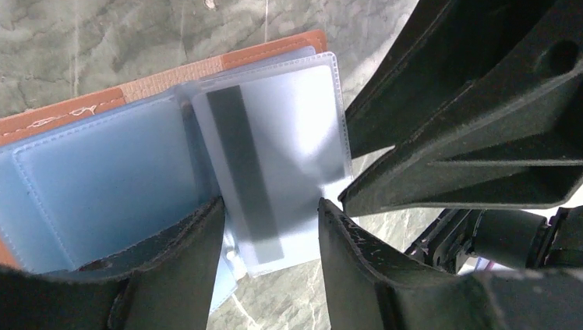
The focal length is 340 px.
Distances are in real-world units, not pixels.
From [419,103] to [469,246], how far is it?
0.932ft

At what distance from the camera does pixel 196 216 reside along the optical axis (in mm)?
115

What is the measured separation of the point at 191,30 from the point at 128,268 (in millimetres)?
95

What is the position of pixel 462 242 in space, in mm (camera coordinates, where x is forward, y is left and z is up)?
(357, -180, -81)

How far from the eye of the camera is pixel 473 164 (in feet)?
0.381

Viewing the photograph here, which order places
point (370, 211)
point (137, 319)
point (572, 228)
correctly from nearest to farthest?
point (137, 319), point (370, 211), point (572, 228)

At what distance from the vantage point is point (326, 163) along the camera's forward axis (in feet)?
0.470

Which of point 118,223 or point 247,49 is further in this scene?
point 247,49

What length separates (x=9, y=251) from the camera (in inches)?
3.80

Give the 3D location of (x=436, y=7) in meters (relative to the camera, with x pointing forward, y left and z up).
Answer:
(0.118, -0.051, 0.055)

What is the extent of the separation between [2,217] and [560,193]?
0.183 metres

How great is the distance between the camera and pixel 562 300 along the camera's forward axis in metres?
0.033

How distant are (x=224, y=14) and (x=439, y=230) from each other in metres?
0.293

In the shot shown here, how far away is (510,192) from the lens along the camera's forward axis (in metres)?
0.128

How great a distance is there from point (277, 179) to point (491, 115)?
3.18 inches

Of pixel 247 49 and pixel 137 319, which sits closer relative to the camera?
pixel 137 319

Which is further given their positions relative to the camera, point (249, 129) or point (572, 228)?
point (572, 228)

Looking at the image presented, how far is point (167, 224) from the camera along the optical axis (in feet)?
0.420

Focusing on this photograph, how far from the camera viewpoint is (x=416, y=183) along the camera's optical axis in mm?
124

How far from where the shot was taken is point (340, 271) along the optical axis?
0.294ft

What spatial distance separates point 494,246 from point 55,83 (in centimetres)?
38.7

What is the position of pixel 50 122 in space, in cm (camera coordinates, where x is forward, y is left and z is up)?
(10.4, 7.7, 1.4)

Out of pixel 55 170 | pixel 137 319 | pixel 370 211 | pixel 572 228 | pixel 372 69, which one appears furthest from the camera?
pixel 572 228
